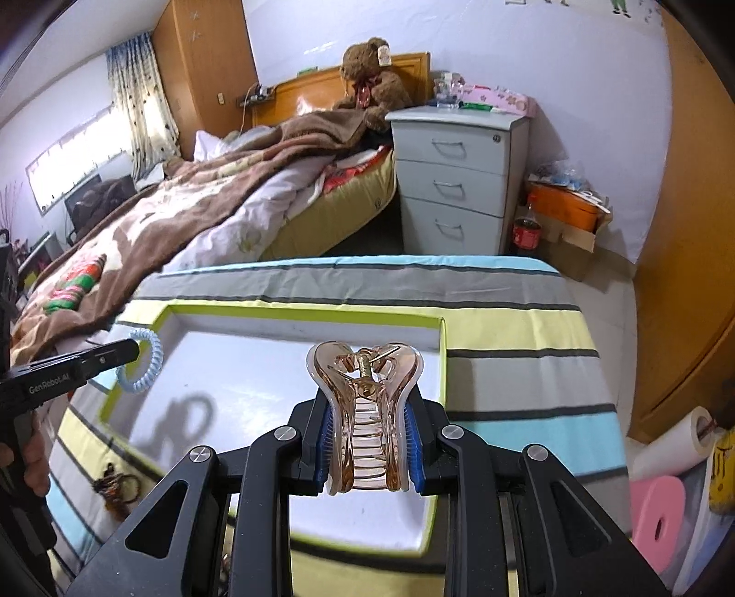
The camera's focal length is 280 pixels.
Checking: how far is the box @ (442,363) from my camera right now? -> about 169 mm
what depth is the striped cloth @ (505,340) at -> about 205 mm
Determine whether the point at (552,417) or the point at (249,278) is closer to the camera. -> the point at (552,417)
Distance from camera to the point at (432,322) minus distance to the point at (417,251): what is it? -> about -882 mm
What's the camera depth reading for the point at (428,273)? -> about 272 mm
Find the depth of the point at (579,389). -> about 160 mm
